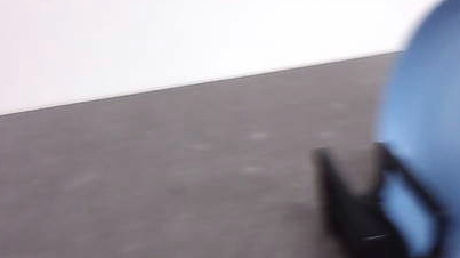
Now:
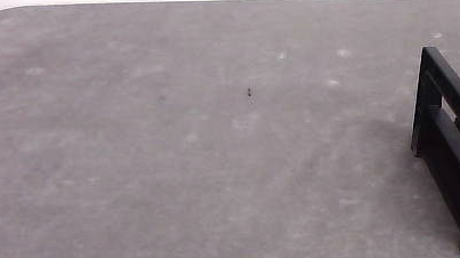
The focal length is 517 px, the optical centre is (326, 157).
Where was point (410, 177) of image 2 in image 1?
[324, 256]
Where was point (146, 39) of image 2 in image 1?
[74, 146]
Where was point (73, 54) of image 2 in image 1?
[5, 172]
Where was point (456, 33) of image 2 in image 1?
[356, 102]
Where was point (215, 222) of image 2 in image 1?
out of view
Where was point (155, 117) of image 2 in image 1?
[94, 230]
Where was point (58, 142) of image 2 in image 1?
out of view
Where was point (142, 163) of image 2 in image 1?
out of view
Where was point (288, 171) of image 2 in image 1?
out of view
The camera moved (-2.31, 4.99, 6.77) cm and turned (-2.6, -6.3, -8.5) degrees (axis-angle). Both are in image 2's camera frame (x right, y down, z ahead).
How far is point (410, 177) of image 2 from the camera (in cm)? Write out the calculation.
Same point in image 1: (324, 256)
Lens distortion: small
Without the rotation = (324, 256) rotated by (2.6, 6.3, 8.5) degrees = (368, 235)
Disparity in y = 235 - 177 = 58 px
Pixels from centre = 235 - 157 = 78 px
Depth = (focal length · move down - pixels from centre · move ahead) / disparity = (517 · 4.99 - 78 · 6.77) / 58 = (2579.83 - 528.06) / 58 = 2051.77 / 58 = 35.4 cm
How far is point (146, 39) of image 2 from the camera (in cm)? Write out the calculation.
Same point in image 1: (74, 146)
Lens distortion: small
Without the rotation = (74, 146) rotated by (2.6, 6.3, 8.5) degrees = (146, 92)
Disparity in y = 92 - 39 = 53 px
Pixels from centre = 92 - 157 = -65 px
Depth = (focal length · move down - pixels from centre · move ahead) / disparity = (517 · 4.99 - (-65) · 6.77) / 53 = (2579.83 - (-440.05)) / 53 = 3019.88 / 53 = 57.0 cm
